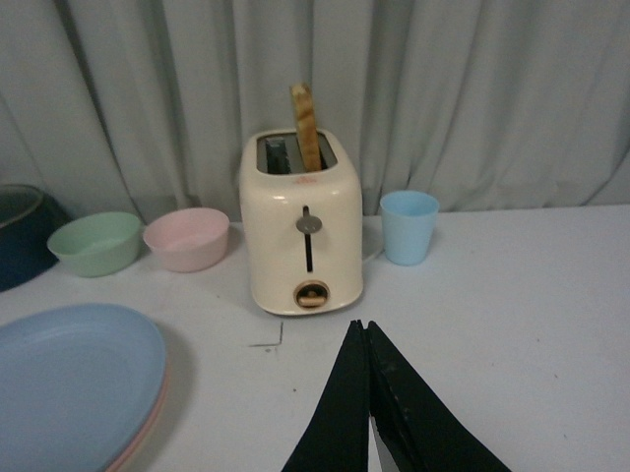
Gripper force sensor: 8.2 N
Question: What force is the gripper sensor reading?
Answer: 8.2 N

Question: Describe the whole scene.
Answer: A cream toaster with a slice of bread sticking out stands on a white table in front of grey curtains. A light blue cup is to its right, with a pink bowl, a green bowl and a dark container to its left, and a blue plate stacked on something pinkish is at the lower left. A dark, pointed gripper reaches in from the bottom of the view.

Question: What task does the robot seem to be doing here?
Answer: It is not clear, but the gripper is facing a table of kitchen items and does not appear to be holding anything.

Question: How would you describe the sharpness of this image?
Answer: The image is somewhat soft and slightly blurry overall.

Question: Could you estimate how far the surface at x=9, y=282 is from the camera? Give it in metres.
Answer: 0.518

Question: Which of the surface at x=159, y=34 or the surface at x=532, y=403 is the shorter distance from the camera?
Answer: surface at x=532, y=403

